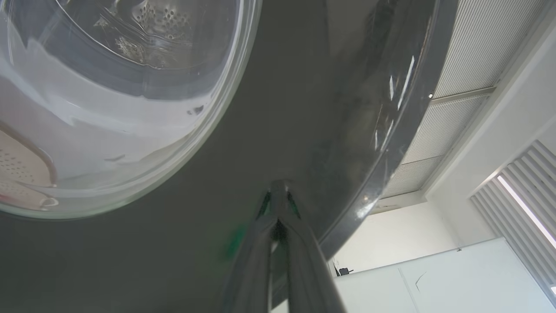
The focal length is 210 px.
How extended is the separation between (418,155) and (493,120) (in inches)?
28.69

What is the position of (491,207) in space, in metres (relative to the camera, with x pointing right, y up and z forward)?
(2.033, -0.373, 1.957)

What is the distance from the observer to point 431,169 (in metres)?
2.630

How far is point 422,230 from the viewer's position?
2704 millimetres

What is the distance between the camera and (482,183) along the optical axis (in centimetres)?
200.0

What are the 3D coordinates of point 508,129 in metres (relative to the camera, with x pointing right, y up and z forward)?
(1.873, 0.326, 1.649)

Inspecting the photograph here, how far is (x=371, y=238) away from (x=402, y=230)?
1.382ft

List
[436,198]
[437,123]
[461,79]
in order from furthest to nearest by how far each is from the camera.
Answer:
[436,198], [437,123], [461,79]

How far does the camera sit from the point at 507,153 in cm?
169.7

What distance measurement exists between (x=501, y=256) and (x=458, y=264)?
10.88 inches

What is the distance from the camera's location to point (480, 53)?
144.4 centimetres

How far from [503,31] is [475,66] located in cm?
26.5

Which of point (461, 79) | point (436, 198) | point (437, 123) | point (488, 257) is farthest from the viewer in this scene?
point (436, 198)

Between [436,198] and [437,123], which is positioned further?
[436,198]

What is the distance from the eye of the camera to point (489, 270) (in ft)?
4.175

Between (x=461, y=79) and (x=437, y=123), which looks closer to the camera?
(x=461, y=79)

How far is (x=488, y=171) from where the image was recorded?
6.317 feet

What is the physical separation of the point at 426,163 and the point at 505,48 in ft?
4.448

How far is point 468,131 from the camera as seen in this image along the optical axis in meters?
2.044

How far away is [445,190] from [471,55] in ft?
5.602

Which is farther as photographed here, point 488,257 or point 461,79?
point 461,79

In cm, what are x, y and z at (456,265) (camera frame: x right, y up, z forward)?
(114.2, -62.9, 133.4)

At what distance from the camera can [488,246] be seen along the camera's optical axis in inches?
52.69
